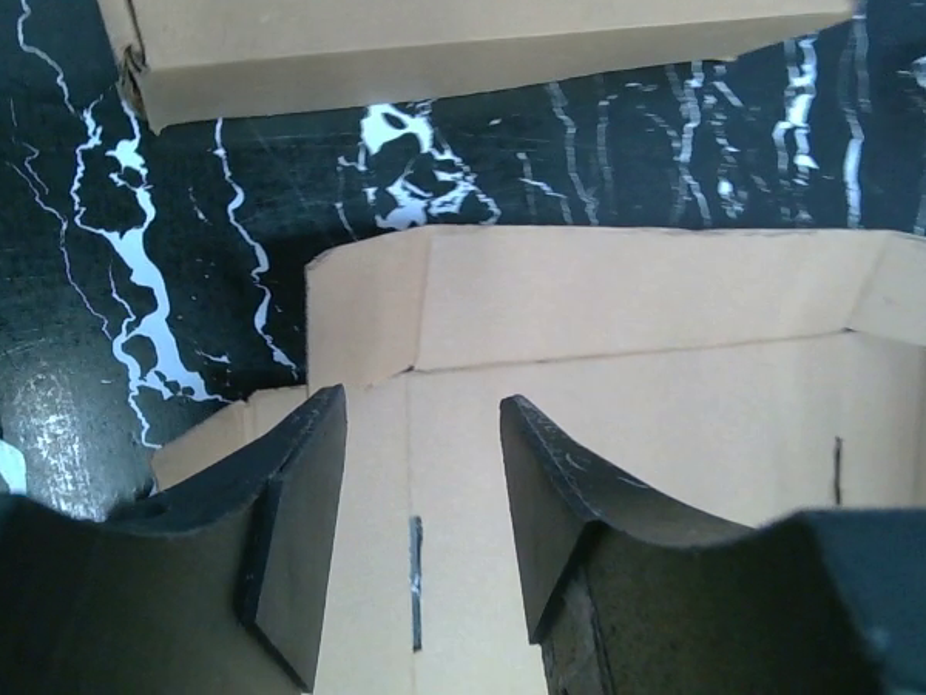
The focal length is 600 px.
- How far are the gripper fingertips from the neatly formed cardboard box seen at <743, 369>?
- Looks like 22.5 cm.
